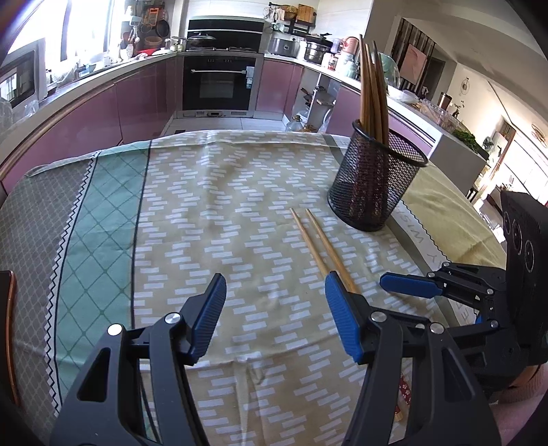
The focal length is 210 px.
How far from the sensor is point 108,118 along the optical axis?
60.0 cm

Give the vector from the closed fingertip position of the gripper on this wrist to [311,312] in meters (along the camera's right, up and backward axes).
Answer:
(0.027, -0.033, -0.016)

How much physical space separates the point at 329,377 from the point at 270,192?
187 millimetres

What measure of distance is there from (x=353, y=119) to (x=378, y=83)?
102.1cm

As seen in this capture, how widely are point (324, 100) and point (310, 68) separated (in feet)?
1.184

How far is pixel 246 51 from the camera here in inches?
63.35

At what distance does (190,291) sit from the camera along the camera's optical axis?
139 mm

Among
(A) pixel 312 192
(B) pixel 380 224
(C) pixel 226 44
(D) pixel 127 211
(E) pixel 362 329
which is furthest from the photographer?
(C) pixel 226 44

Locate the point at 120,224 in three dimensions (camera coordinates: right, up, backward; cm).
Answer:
(-14.6, -0.3, -16.0)

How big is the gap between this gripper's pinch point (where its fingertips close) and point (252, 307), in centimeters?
3.3

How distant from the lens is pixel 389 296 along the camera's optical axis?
0.165m

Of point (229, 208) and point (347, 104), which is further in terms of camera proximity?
point (347, 104)

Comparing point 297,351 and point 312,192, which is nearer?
point 297,351

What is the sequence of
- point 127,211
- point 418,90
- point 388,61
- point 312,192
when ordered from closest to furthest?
point 127,211 → point 312,192 → point 388,61 → point 418,90

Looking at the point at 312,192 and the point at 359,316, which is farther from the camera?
the point at 312,192

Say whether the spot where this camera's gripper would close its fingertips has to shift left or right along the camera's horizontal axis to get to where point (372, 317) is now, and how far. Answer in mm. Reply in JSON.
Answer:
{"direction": "right", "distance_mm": 39}

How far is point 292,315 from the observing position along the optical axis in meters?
0.142

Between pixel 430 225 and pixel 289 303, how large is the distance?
251mm

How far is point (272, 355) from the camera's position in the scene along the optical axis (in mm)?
120

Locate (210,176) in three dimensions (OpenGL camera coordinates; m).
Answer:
(-0.072, 0.050, -0.221)

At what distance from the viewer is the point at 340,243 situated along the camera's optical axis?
19.9cm

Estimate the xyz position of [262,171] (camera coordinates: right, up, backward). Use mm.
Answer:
(-16, 63, -254)

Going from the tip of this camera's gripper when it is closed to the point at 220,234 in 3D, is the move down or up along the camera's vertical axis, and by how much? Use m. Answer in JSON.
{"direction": "up", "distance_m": 0.024}

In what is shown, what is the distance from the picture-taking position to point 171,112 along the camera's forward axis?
1.778 metres

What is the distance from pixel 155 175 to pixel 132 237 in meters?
0.089

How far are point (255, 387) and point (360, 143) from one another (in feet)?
0.692

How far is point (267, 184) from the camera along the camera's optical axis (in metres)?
0.237
